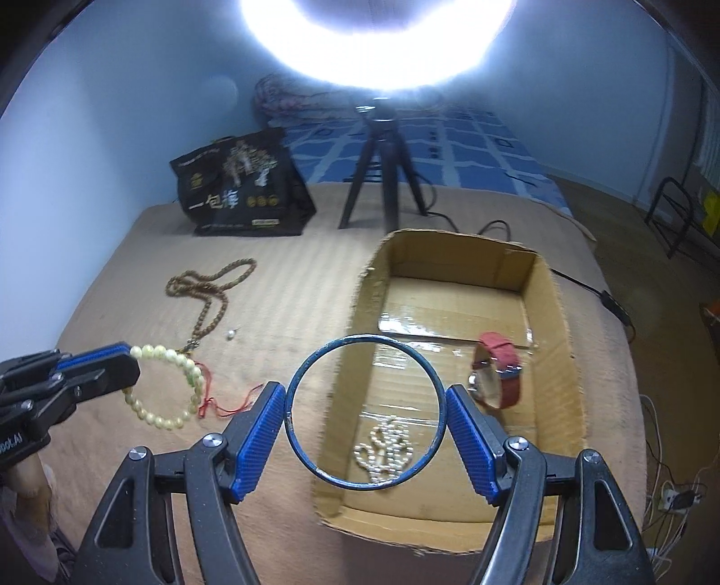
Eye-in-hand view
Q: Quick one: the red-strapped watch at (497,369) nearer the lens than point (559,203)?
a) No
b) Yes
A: b) Yes
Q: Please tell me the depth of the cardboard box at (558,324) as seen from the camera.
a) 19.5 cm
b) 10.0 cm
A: a) 19.5 cm
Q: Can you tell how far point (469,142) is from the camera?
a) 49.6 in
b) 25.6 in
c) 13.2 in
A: b) 25.6 in
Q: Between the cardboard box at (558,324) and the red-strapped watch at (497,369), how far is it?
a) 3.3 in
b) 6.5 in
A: a) 3.3 in
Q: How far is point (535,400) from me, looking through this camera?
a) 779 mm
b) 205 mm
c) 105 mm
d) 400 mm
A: b) 205 mm
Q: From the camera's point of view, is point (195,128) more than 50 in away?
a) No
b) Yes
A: a) No
